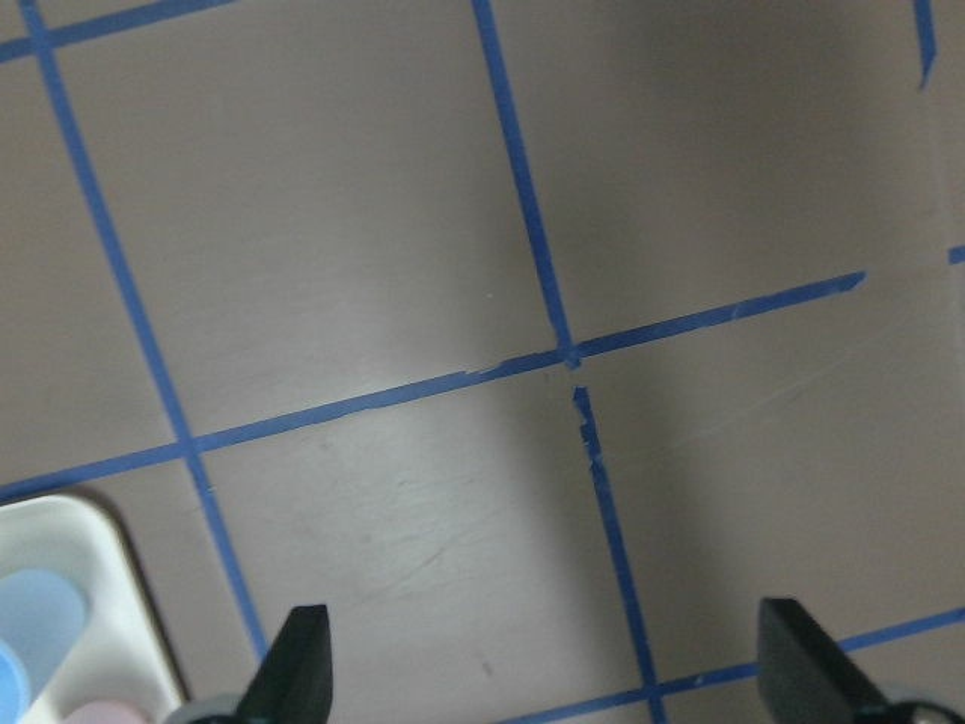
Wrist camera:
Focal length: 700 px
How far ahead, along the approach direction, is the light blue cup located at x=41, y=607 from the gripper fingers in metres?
Something like 0.268 meters.

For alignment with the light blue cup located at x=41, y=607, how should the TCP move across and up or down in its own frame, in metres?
Go 0.298 meters left and 0.128 meters down.

